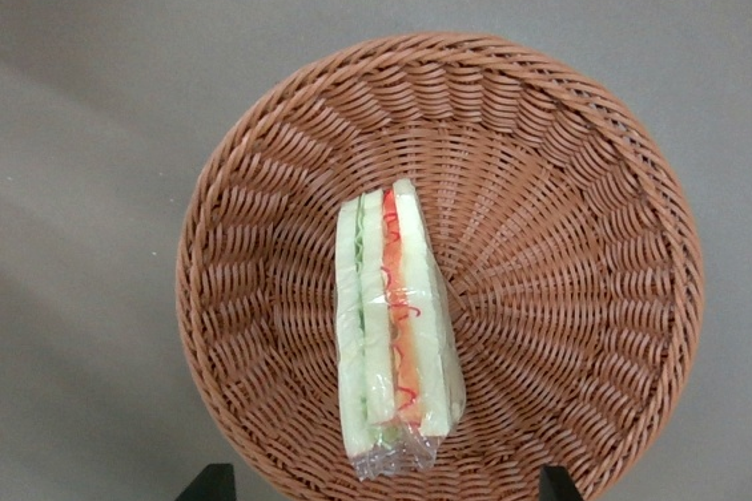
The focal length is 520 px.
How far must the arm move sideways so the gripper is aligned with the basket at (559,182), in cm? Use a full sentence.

The side-to-side move that centers the gripper on the basket at (559,182) is 9.0cm right.

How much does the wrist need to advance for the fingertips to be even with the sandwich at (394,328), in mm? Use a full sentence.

Measured along the approach axis, the fingertips are short of the sandwich at (394,328) by 86mm.

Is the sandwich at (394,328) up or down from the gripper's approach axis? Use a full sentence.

In the gripper's own frame, the vertical direction toward the sandwich at (394,328) is up.

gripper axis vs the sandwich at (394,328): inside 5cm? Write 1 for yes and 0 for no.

1

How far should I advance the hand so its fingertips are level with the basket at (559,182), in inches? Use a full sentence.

The remaining forward travel before the fingers are even with the basket at (559,182) is 6.4in.

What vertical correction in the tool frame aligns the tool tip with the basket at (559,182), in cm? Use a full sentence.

The gripper's vertical error to the basket at (559,182), expressed in its own frame, is 10.2cm up.

